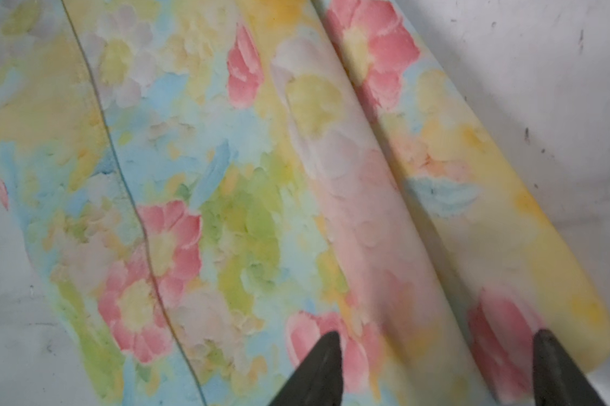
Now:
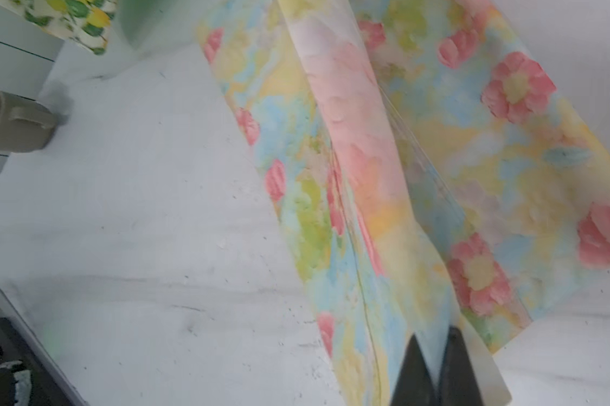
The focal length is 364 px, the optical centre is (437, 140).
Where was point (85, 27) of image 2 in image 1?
out of view
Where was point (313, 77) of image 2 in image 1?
moved
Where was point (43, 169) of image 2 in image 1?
out of view
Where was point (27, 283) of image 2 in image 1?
out of view
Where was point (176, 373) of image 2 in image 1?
[50, 403]
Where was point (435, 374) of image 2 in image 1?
on the gripper
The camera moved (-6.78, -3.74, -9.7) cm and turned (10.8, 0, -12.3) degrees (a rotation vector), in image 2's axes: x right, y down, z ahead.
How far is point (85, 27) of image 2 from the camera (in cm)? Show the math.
Match in image 1: out of view, so can't triangulate
Estimated depth ≈ 38.8 cm
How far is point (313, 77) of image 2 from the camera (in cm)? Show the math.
Match in image 1: it moved, so can't triangulate
Estimated depth ≈ 10.8 cm
